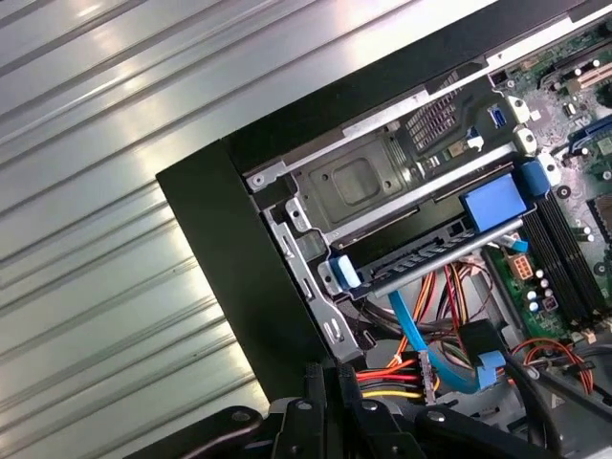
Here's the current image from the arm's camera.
Input: how far away is the spot at (x=437, y=200) from the camera in this shot
Use a full sentence.
Output: The spot at (x=437, y=200) is at a depth of 7.6 inches.
Input: how far away is the spot at (x=156, y=78) from the camera in this shot
Use a full sentence.
Output: The spot at (x=156, y=78) is at a depth of 13.7 inches.
Input: how far away is the spot at (x=578, y=70) from the camera in this shot
Use a full sentence.
Output: The spot at (x=578, y=70) is at a depth of 12.5 inches.
Input: how far away is the spot at (x=328, y=377) from the camera in this shot
Use a full sentence.
Output: The spot at (x=328, y=377) is at a depth of 5.6 inches.
